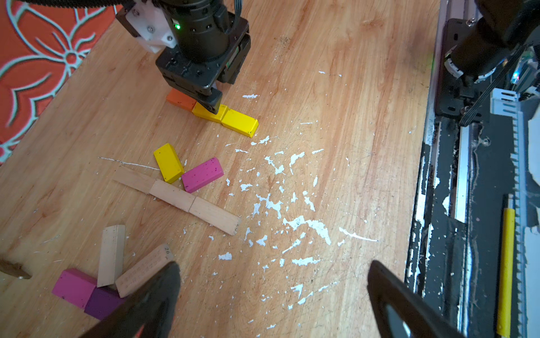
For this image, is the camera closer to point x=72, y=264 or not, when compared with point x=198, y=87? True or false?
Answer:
False.
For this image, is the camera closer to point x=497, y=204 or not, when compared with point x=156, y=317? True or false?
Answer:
False.
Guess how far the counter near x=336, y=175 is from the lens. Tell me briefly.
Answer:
Its depth is about 29.0 cm.
